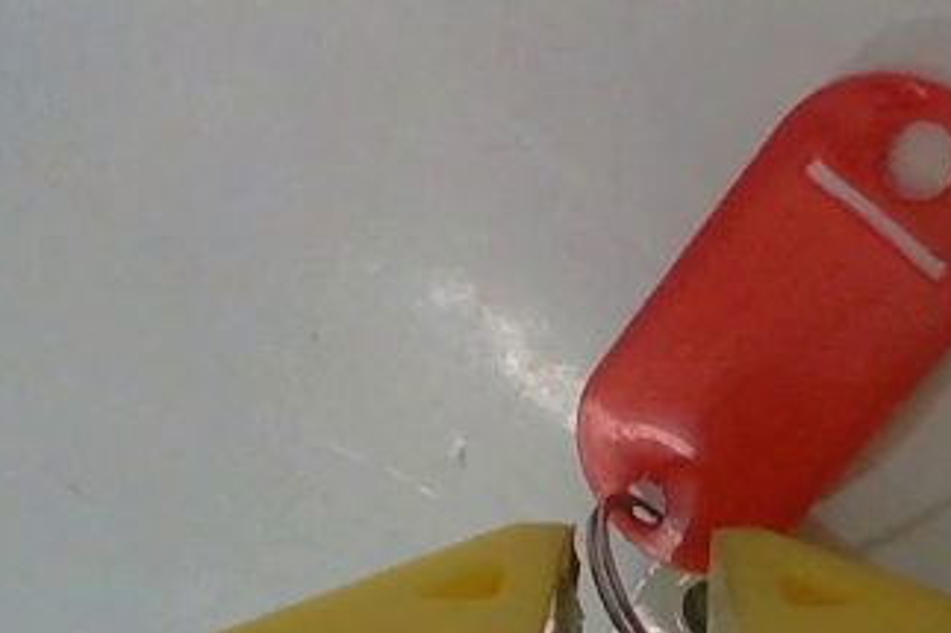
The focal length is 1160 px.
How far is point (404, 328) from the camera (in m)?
0.119
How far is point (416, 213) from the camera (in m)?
0.118
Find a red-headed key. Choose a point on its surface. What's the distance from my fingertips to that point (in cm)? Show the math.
Where the fingertips would meet: pixel (643, 578), depth ~ 9.4 cm
Red-headed key: pixel (858, 245), depth ~ 9.3 cm
Ahead = object depth - fingertip depth = 9.3 - 9.4 = -0.1 cm
Right of the fingertips ~ 1.7 cm
Down from the fingertips ~ -2.7 cm
Straight-line distance = sqrt(ahead**2 + right**2 + down**2) = sqrt((-0.1)**2 + 1.7**2 + (-2.7)**2) = 3.2 cm
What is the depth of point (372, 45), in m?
0.119
